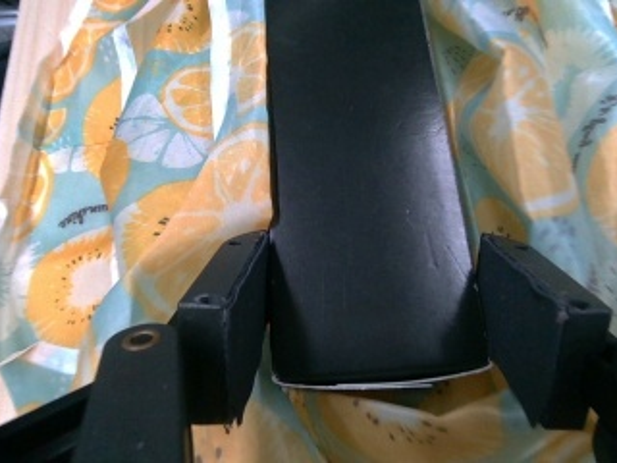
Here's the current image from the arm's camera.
Prompt: Camera distance of the spot at (419, 326)?
Response: The range from the camera to the spot at (419, 326) is 88 mm.

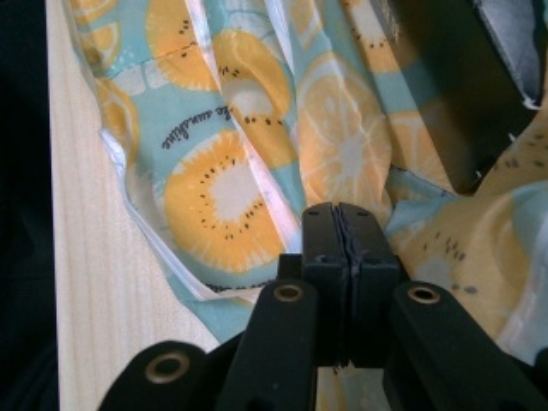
Prompt: Camera distance of the spot at (298, 182)?
Response: The range from the camera to the spot at (298, 182) is 97 mm.

